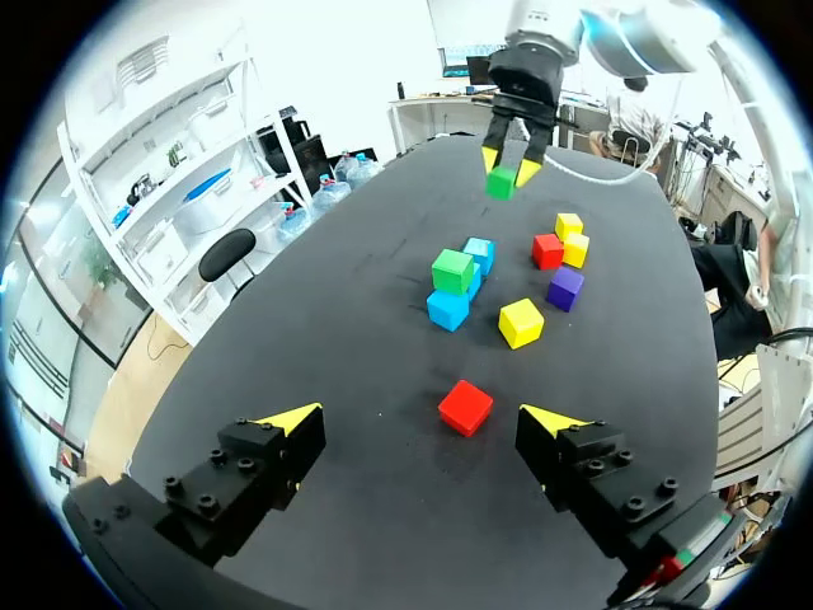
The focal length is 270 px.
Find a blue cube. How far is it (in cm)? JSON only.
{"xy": [447, 308], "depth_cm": 24.5}
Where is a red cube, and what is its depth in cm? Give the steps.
Position in the image: (464, 409)
Opposite edges: (451, 425), (480, 389)
Size in pixels = sqrt((480 - 451)**2 + (425 - 389)**2) = 46 px
Real size ~ 3.4 cm
Distance = focal length * real size / size in pixels = 270 * 3.4 / 46 = 20.0 cm
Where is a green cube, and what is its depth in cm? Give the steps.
Position in the image: (452, 267)
Opposite edges: (447, 291), (457, 252)
Size in pixels = sqrt((457 - 447)**2 + (291 - 252)**2) = 40 px
Real size ~ 3.8 cm
Distance = focal length * real size / size in pixels = 270 * 3.8 / 40 = 25.6 cm
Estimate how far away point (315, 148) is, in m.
1.556
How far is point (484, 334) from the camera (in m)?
0.256
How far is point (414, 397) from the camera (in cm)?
22.7
